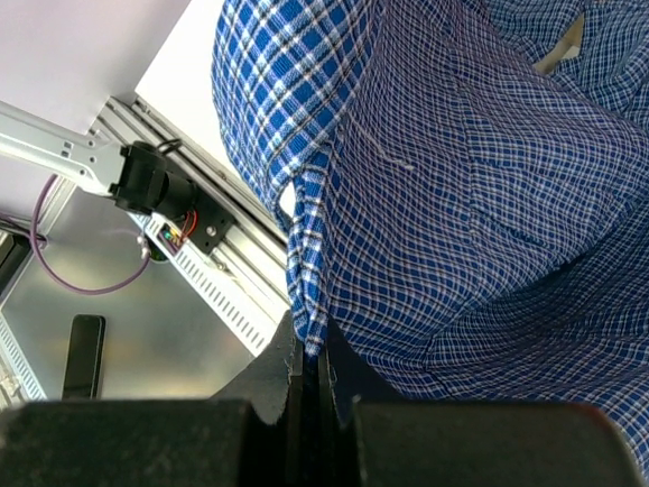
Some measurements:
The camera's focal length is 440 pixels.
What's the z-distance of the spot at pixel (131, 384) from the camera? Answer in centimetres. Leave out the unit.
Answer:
65.1
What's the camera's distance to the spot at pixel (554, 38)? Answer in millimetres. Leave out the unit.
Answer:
400
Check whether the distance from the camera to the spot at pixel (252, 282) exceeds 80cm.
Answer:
No.
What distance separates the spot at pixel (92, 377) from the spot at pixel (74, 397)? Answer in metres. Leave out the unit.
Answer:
0.051
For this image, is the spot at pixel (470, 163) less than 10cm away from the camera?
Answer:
No.
